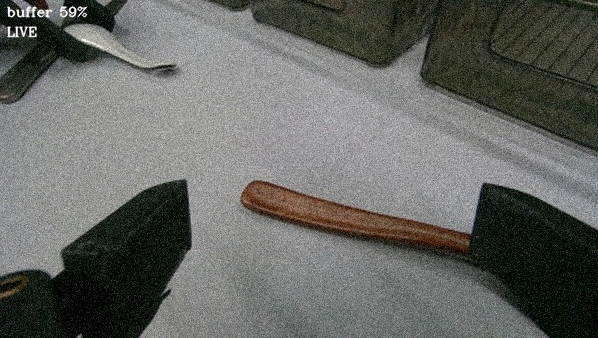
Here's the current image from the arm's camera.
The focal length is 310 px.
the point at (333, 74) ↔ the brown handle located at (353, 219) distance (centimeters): 12
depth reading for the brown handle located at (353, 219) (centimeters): 14
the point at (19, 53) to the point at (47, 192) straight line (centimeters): 20
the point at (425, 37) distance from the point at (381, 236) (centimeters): 18
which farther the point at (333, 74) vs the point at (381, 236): point at (333, 74)
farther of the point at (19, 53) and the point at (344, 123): point at (19, 53)
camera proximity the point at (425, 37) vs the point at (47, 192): point at (47, 192)
